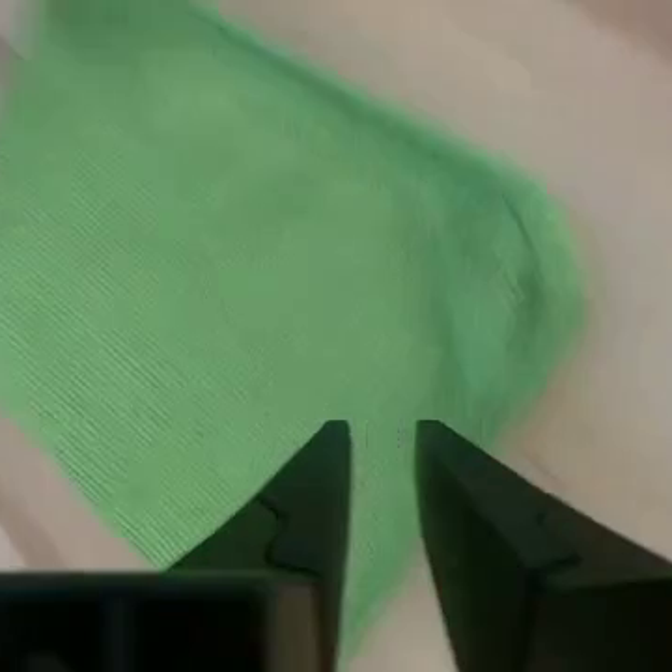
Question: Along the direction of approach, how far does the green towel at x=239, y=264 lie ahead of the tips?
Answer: About 3.7 inches.

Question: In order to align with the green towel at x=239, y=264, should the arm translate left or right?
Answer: Left.

